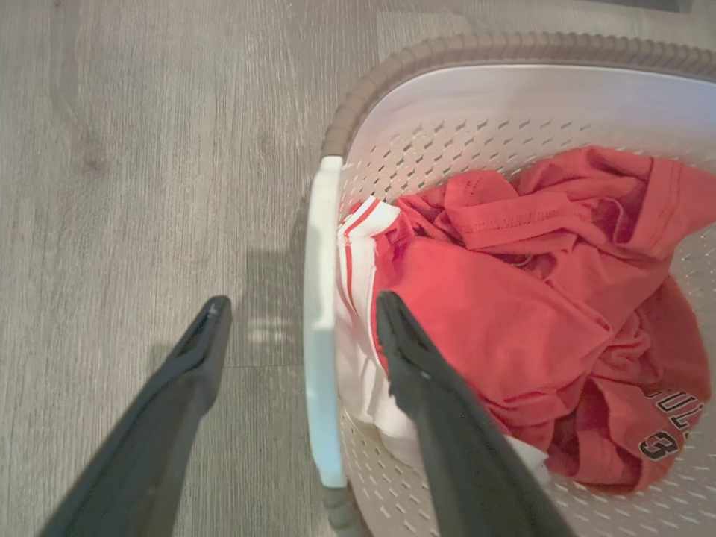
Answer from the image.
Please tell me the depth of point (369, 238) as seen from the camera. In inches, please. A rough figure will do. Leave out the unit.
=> 9
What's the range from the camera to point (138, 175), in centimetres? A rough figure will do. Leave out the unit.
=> 27
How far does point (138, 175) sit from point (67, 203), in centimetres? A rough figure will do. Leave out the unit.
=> 6
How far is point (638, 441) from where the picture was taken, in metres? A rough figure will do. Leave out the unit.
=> 0.24
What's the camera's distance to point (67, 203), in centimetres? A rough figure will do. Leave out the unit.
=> 26
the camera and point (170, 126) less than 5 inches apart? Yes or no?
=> No.
